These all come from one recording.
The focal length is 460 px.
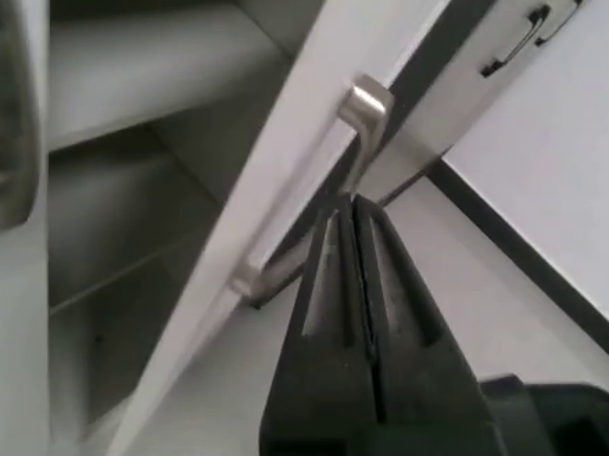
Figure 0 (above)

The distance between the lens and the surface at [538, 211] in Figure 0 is 1048 millimetres.
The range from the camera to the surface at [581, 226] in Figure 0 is 1005 millimetres.
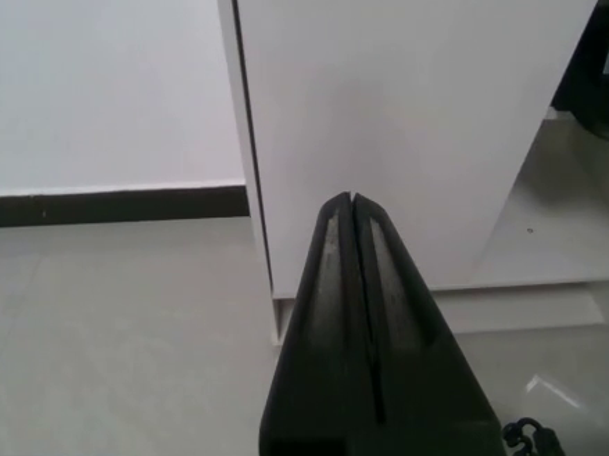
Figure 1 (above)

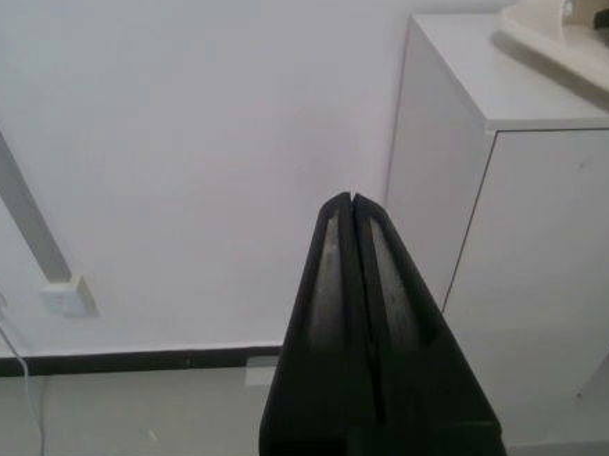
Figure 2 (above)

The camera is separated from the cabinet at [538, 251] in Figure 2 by 420 millimetres.
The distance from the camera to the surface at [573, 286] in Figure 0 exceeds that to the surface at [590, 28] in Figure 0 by 232 millimetres.
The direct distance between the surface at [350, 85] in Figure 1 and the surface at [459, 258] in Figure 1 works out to 255 millimetres.
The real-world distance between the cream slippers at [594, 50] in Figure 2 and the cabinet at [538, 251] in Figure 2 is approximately 178 millimetres.
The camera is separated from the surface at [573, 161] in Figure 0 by 960 millimetres.
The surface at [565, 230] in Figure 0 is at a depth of 1032 millimetres.
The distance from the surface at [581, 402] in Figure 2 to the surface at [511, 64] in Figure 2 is 680 millimetres.
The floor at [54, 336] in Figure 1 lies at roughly 647 millimetres from the camera.
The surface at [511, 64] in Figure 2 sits 400 millimetres from the camera.
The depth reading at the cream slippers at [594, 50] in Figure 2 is 359 millimetres.
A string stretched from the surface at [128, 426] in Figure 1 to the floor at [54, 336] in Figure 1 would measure 180 millimetres.
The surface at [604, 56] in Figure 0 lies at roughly 841 millimetres from the camera.
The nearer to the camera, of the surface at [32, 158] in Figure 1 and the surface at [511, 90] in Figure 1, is the surface at [511, 90] in Figure 1.
